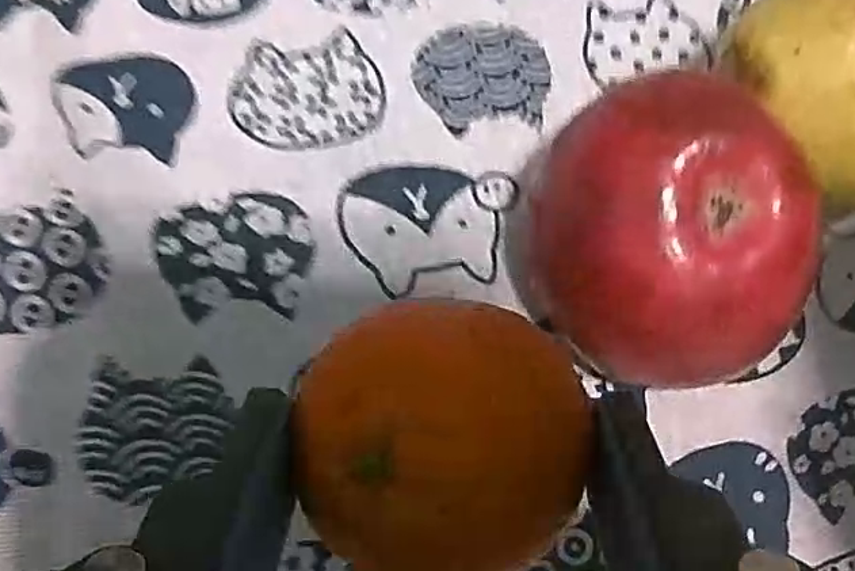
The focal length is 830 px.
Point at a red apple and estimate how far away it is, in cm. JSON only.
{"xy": [670, 213], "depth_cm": 16.3}
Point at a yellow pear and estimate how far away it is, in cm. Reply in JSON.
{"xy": [850, 54], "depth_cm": 18.8}
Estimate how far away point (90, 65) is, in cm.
21.3
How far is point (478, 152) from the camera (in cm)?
22.7
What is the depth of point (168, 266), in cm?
19.2
